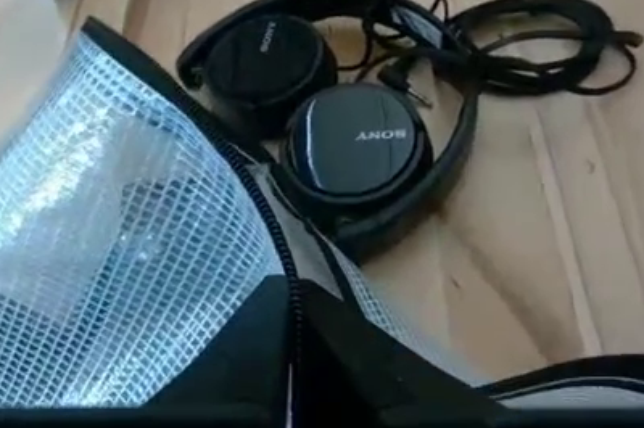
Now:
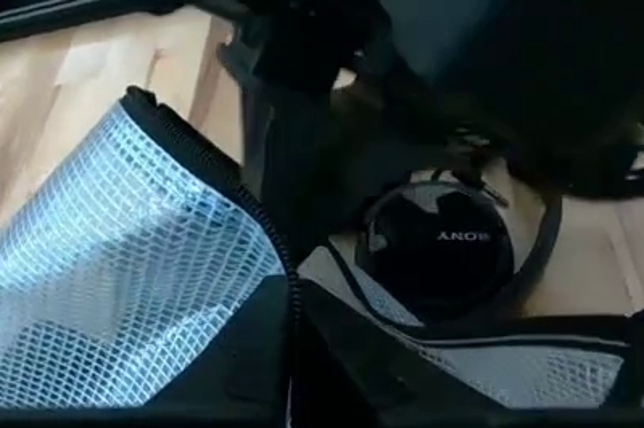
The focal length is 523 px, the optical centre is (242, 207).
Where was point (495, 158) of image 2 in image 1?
[421, 59]
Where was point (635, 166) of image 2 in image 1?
[558, 58]
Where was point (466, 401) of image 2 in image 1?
on the gripper
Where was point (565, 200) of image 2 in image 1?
[484, 94]
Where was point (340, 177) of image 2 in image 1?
moved
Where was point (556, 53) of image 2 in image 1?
moved
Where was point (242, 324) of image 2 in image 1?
on the gripper
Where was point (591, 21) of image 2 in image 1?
moved
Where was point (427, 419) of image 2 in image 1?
on the gripper
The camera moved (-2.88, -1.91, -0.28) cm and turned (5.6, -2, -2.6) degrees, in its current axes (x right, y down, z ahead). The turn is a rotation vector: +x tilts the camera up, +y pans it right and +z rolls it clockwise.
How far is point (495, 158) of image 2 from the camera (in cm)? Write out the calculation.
Match in image 1: (421, 59)
Lens distortion: small
Corrected for the turn = (421, 59) rotated by (-5.6, 2, 2.6) degrees = (443, 120)
Shift in x = 443 − 495 = -52 px
Pixels from centre = 443 − 242 = 201 px
Depth = (focal length × move right − pixels from centre × move ahead) ÷ shift = (523 × (-2.88) − 201 × (-0.28)) ÷ (-52) = (-1506.24 − (-56.28)) ÷ (-52) = -1449.96 ÷ (-52) = 27.9 cm
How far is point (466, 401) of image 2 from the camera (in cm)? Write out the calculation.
Match in image 1: it moves with the camera, so can't triangulate
Depth ≈ 5.7 cm
